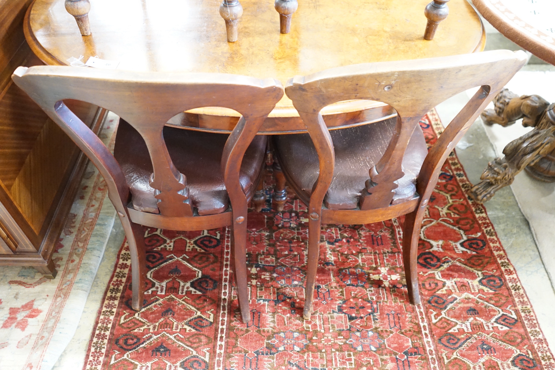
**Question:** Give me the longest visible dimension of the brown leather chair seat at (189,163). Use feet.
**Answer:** 1.4

